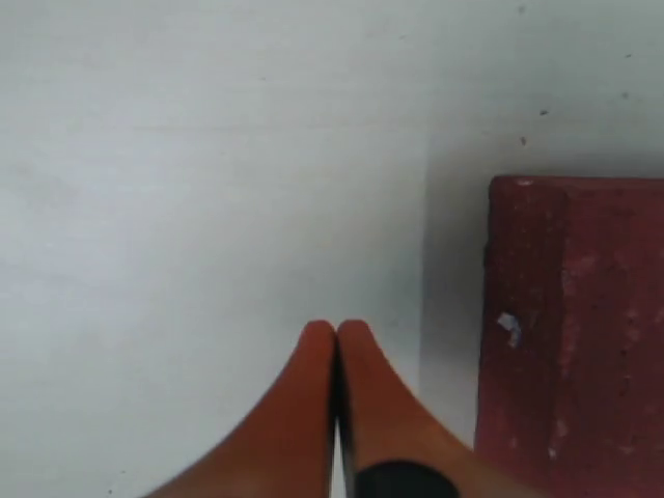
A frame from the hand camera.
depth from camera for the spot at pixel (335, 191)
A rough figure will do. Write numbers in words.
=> One hundred seventy-three millimetres
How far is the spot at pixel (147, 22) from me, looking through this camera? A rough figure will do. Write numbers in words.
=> One hundred fifty-eight millimetres
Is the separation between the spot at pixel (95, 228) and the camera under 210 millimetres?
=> Yep
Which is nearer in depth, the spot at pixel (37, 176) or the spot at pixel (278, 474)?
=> The spot at pixel (278, 474)
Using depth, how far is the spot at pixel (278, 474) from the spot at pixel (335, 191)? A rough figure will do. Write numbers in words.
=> One hundred nineteen millimetres
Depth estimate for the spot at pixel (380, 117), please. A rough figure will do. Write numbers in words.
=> One hundred seventy-two millimetres
